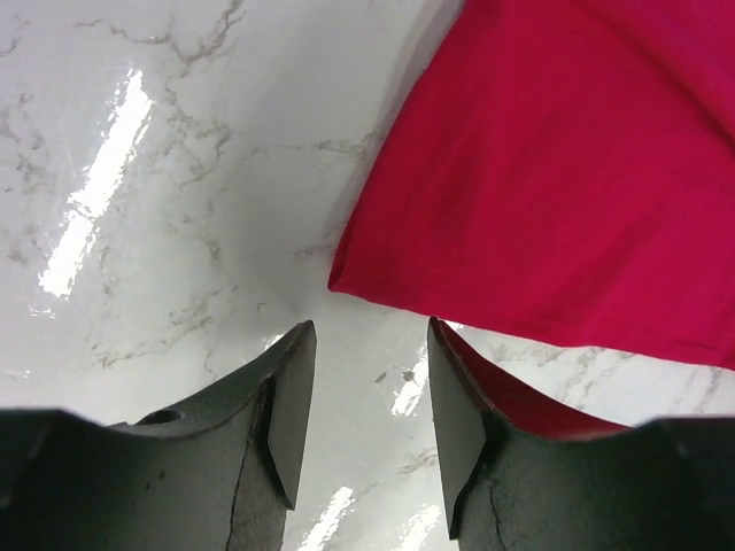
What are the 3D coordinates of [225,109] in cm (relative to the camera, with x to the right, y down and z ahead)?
(-4.2, -4.7, 12.6)

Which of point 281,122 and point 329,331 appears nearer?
point 281,122

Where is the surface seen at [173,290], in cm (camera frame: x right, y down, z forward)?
(-6.2, 0.4, 13.9)

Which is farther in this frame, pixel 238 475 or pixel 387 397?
pixel 387 397

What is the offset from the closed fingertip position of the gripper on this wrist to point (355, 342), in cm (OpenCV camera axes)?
(-0.5, 0.5, 1.6)

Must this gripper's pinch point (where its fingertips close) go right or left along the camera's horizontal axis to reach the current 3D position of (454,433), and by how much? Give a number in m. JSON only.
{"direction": "right", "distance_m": 0.019}

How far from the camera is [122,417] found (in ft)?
0.48

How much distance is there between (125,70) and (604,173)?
16.4 centimetres

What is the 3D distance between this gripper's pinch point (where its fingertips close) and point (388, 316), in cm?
1.9

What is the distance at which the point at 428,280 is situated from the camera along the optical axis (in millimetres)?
164

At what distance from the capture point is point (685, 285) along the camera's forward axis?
0.21m

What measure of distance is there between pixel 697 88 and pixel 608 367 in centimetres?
12.4

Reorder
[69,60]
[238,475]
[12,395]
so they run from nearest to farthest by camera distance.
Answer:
[238,475]
[69,60]
[12,395]

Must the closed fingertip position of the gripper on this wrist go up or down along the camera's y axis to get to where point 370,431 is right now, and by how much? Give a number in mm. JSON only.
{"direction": "down", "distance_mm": 44}

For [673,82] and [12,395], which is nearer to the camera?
[12,395]

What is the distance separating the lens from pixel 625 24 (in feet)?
0.49

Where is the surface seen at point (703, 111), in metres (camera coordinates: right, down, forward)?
(0.130, -0.065, 0.175)

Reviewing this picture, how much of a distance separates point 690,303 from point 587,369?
60 millimetres

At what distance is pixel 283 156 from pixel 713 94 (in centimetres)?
16.6

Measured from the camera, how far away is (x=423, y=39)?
5.34 inches

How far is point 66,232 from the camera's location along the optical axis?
0.406 feet

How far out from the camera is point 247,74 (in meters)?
0.12

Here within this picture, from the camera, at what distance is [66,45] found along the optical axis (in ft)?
0.36

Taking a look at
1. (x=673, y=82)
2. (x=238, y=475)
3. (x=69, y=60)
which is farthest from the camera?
(x=673, y=82)

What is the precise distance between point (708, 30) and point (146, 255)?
0.21m

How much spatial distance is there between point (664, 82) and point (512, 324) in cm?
10.7

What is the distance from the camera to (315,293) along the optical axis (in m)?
0.15
